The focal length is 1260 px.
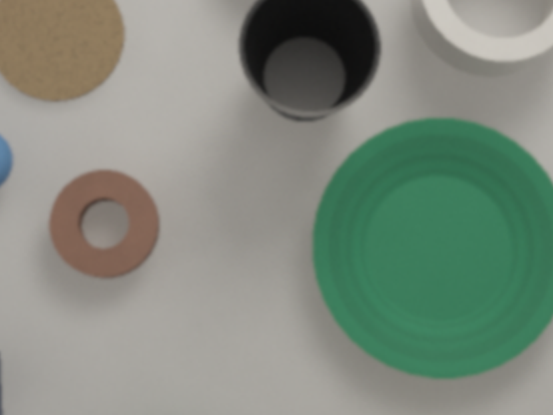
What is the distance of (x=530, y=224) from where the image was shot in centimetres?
81.5

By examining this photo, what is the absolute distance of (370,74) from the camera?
0.740 metres

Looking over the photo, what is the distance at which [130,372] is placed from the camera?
81.2 cm

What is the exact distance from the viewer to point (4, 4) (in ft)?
2.725

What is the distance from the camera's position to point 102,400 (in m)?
0.810

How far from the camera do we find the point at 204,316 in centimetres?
81.6

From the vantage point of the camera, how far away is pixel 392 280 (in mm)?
816
